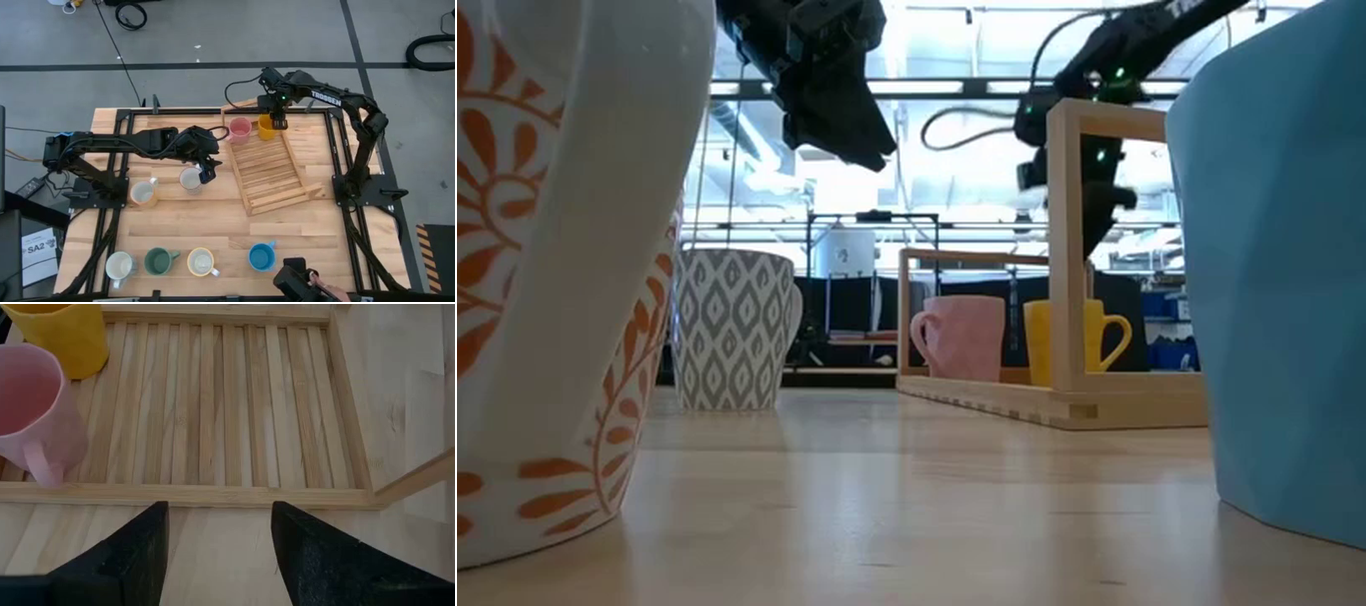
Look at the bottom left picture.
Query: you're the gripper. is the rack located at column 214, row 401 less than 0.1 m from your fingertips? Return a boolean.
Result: False
